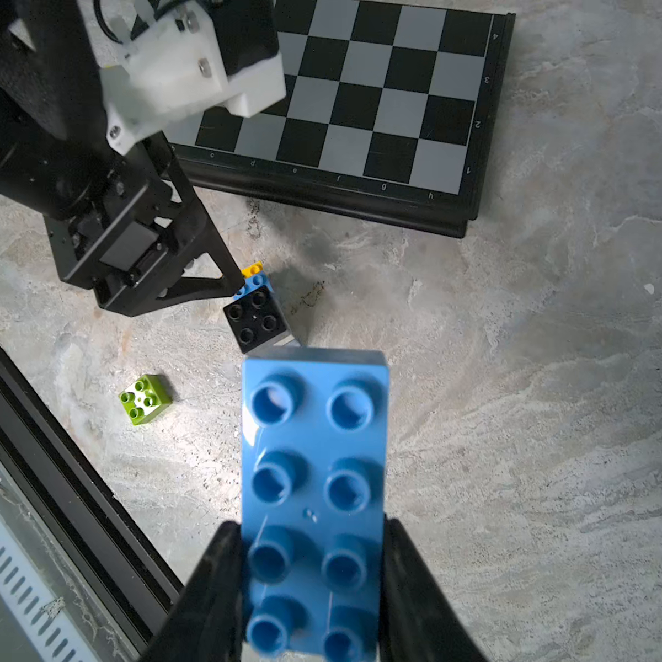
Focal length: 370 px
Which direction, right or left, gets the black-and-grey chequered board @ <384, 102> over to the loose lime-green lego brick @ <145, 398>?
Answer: left
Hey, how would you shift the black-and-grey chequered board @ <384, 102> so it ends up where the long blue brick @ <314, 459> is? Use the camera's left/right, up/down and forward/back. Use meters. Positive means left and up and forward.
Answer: +0.067, -0.206, -0.238
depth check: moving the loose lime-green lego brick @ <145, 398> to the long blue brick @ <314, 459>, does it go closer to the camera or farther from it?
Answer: closer
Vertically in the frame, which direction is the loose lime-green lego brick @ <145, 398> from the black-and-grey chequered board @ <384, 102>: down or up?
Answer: down
